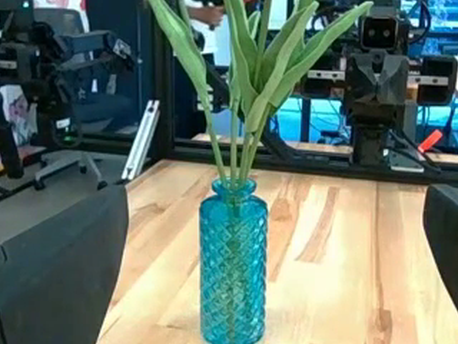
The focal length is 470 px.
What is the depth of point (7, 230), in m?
2.32
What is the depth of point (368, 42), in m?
0.59
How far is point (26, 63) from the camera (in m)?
0.79
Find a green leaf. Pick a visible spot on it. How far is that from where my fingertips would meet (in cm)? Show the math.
Where the fingertips would meet: at (288, 209), depth ≈ 10.9 cm
Green leaf: at (318, 46), depth ≈ 31.5 cm
Ahead = object depth - fingertip depth = 31.5 - 10.9 = 20.6 cm
Right of the fingertips ≈ 4.1 cm
Down from the fingertips ≈ -7.5 cm
Total distance = √(ahead² + right² + down²) = √(20.6² + 4.1² + (-7.5)²) = 22.3 cm
